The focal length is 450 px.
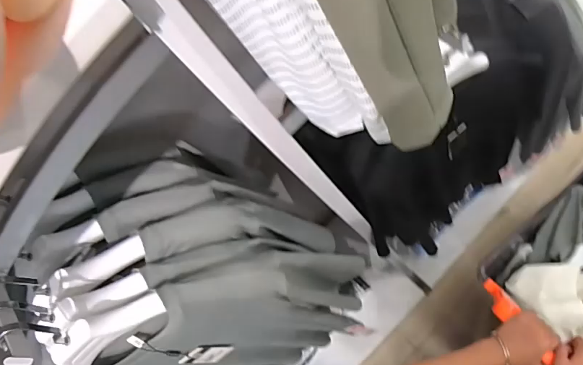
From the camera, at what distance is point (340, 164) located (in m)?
0.789

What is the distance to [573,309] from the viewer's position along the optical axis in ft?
2.807

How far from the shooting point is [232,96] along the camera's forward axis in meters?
0.350

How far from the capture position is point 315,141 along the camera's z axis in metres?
0.825

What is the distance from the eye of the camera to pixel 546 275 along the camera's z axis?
0.887 meters

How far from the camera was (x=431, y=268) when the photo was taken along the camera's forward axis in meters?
1.364

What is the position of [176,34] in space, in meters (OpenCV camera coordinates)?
(-0.081, -0.096, 0.280)

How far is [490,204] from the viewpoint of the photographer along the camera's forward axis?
1358 millimetres

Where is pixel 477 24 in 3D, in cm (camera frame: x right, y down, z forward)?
(36.7, -33.2, 82.0)

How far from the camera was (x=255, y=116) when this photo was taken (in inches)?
15.24

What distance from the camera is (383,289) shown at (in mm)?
1394

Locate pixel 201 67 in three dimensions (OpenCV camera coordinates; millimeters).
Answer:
(-68, -81, 312)
